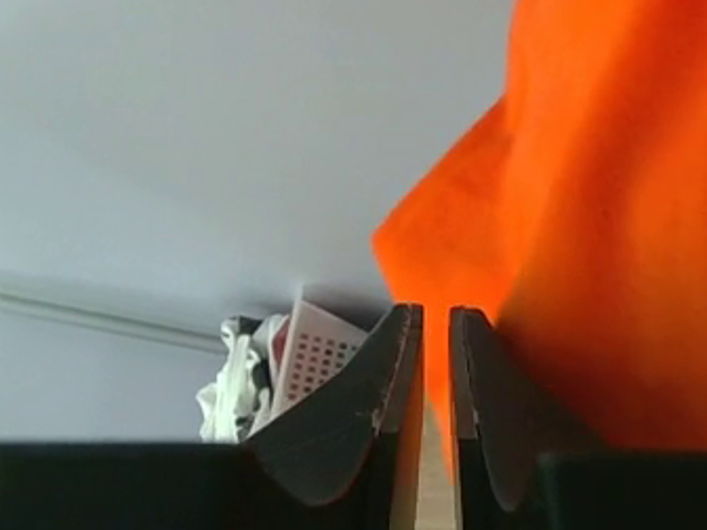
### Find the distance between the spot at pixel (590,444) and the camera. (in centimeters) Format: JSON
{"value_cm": 8.5}

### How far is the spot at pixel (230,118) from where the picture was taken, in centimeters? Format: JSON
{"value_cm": 49.0}

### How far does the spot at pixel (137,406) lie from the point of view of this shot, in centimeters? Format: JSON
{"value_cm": 114.8}

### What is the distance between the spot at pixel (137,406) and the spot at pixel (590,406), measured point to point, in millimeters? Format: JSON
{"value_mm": 1085}

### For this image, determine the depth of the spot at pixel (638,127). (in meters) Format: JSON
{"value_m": 0.126}

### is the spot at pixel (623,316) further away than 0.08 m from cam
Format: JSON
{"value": true}

